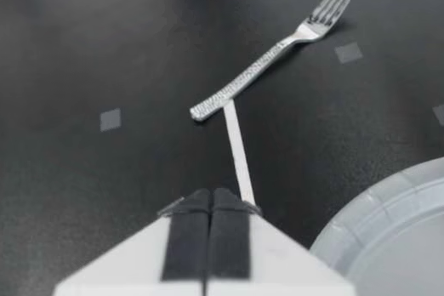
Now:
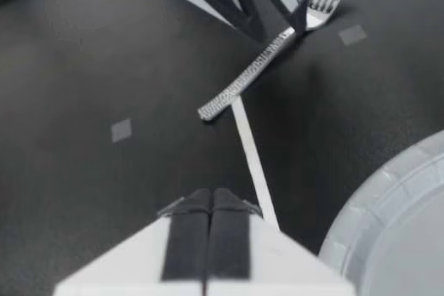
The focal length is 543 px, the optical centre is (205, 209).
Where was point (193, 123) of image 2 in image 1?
[184, 122]
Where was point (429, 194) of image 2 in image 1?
[409, 221]
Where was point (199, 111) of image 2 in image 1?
[191, 110]
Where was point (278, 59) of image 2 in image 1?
[274, 68]
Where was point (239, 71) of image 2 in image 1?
[234, 75]
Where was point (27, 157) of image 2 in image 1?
[11, 136]
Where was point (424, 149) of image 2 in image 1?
[408, 177]
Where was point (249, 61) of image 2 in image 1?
[245, 66]
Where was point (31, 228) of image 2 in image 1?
[11, 210]
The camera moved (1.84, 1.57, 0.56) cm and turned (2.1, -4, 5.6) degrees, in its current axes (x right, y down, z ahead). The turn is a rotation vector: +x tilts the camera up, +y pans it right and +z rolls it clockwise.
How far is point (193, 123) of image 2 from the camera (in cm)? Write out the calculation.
Match in image 1: (184, 122)
Lens distortion: small
Without the rotation = (184, 122) rotated by (-2.1, 4, -5.6) degrees = (215, 143)
Disparity in x = 215 - 193 = 22 px
Pixels from centre = 215 - 205 = 10 px
Depth = (focal length · move right - pixels from centre · move ahead) / disparity = (543 · 1.84 - 10 · 0.56) / 22 = (999.12 - 5.6) / 22 = 993.52 / 22 = 45.2 cm
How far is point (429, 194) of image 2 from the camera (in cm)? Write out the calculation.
Match in image 1: (409, 221)
Lens distortion: small
Without the rotation = (409, 221) rotated by (-2.1, 4, -5.6) degrees = (455, 219)
Disparity in x = 455 - 429 = 26 px
Pixels from centre = 455 - 205 = 250 px
Depth = (focal length · move right - pixels from centre · move ahead) / disparity = (543 · 1.84 - 250 · 0.56) / 26 = (999.12 - 140) / 26 = 859.12 / 26 = 33.0 cm
